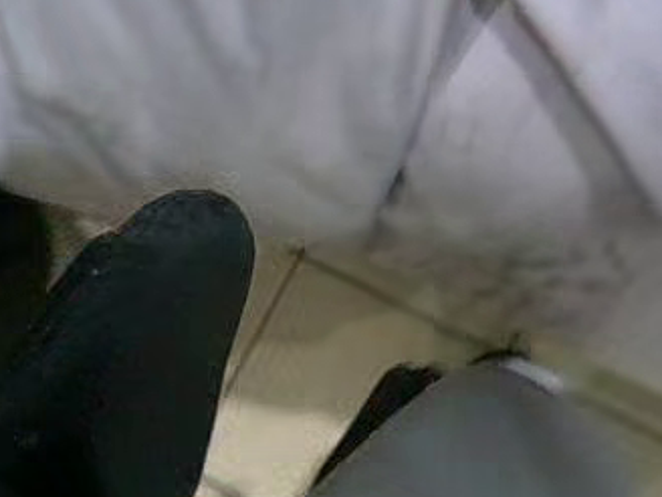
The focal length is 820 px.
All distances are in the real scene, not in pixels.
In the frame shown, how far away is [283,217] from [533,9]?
10.1cm

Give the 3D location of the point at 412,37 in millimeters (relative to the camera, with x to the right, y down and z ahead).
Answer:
(19, -48, 183)

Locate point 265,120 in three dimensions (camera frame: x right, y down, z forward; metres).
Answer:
(-0.016, -0.032, 0.206)

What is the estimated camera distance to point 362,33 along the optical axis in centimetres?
18.6

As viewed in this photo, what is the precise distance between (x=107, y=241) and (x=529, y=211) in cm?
13.4

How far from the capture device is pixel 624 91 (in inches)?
6.48

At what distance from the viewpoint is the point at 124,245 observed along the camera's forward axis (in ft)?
0.277

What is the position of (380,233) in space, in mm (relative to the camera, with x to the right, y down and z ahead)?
(15, -5, 244)

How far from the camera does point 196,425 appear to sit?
8.9cm

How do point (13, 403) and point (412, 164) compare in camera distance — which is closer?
point (13, 403)

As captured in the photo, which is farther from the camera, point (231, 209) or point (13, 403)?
point (231, 209)

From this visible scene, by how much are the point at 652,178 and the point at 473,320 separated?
0.495 metres

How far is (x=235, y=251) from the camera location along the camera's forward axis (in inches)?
4.01

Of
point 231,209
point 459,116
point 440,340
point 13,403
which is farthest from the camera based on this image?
point 440,340

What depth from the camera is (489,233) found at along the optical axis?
0.724 feet

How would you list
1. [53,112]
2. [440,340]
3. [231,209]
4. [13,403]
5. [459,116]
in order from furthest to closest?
[440,340] > [53,112] > [459,116] > [231,209] > [13,403]

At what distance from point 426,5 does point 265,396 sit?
0.549 m

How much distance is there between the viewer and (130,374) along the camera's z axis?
0.070 m

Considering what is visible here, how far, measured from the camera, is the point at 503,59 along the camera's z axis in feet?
0.580

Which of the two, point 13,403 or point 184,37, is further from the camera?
point 184,37

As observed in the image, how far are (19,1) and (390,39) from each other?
0.338 feet

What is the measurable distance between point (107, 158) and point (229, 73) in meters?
0.057

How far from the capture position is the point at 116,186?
253 mm
